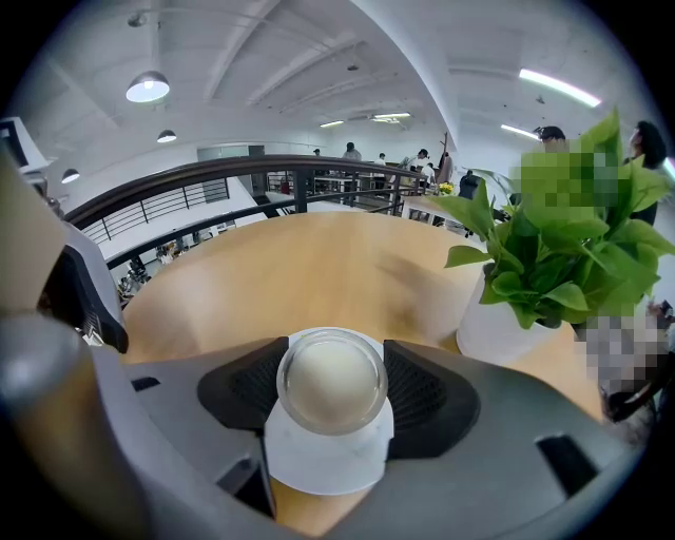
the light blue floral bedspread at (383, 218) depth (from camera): not in this picture
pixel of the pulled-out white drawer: pulled-out white drawer not found
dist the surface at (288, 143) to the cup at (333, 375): 6.779 m
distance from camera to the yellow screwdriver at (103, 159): not in view
